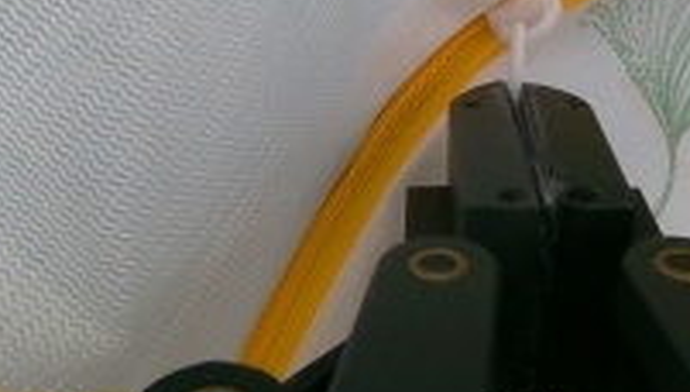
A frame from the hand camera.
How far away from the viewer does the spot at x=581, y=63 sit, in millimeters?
around 124 millimeters
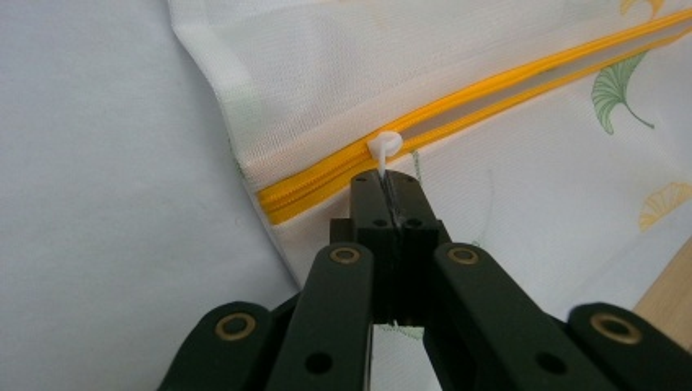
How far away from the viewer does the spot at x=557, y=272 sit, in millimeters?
around 171 millimeters
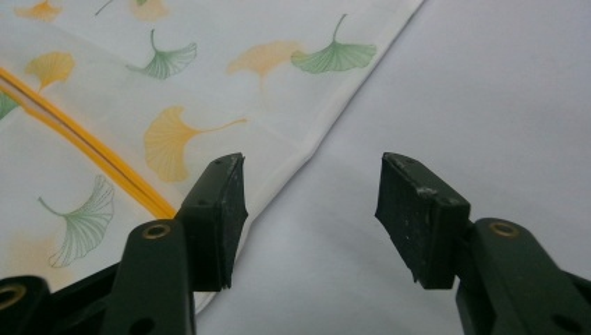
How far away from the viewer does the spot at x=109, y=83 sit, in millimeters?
around 238 millimeters
